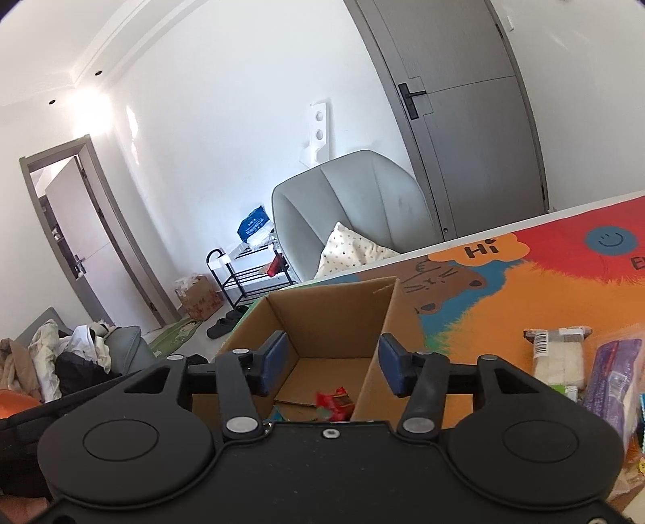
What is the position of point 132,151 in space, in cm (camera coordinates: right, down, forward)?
(-174.9, -100.7, 207.4)

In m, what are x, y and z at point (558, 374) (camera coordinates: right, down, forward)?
(0.178, 0.085, 0.176)

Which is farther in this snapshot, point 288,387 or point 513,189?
point 513,189

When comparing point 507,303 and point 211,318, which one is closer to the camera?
point 507,303

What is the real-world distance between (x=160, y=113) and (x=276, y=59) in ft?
3.437

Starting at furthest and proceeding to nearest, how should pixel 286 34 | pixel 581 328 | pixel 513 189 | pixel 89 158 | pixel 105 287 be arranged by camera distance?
1. pixel 105 287
2. pixel 89 158
3. pixel 513 189
4. pixel 286 34
5. pixel 581 328

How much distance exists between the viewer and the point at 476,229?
6.064ft

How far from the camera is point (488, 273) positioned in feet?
1.231

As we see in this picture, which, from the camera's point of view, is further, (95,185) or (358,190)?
(95,185)

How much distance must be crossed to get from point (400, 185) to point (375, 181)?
82mm

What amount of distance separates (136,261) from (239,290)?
1.042 m

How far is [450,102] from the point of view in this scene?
150.4cm

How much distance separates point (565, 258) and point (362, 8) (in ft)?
6.022

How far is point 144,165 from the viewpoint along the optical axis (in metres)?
2.125

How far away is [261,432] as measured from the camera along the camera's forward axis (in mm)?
54

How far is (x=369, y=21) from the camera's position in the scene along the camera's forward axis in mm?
1349

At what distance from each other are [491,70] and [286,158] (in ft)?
4.766

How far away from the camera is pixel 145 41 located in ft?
4.994

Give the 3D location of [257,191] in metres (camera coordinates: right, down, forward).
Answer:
(-0.527, -0.530, 2.053)

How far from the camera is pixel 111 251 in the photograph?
2.297 metres

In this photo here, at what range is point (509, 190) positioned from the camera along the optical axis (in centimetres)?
167.1

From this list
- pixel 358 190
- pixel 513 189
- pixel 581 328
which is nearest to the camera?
pixel 581 328

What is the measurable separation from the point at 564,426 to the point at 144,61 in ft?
9.237
